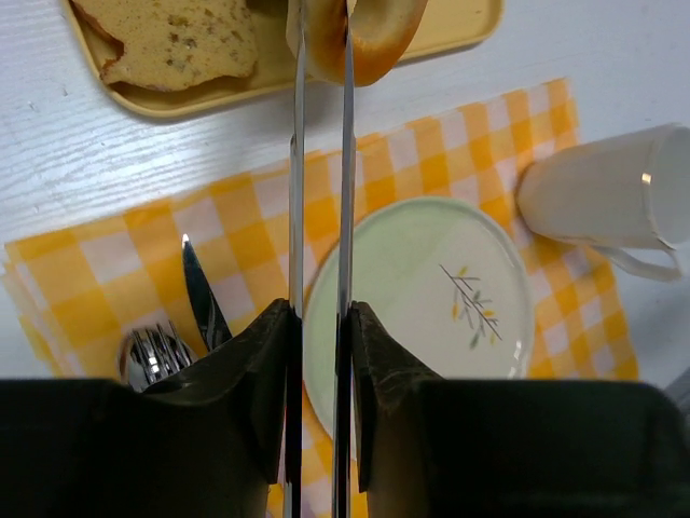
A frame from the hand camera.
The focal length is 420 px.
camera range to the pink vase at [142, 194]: Not in frame
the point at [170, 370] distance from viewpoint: 244 mm
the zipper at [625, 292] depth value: No zipper visible
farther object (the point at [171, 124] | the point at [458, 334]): The point at [458, 334]
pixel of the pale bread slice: [171, 43]
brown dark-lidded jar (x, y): Not visible
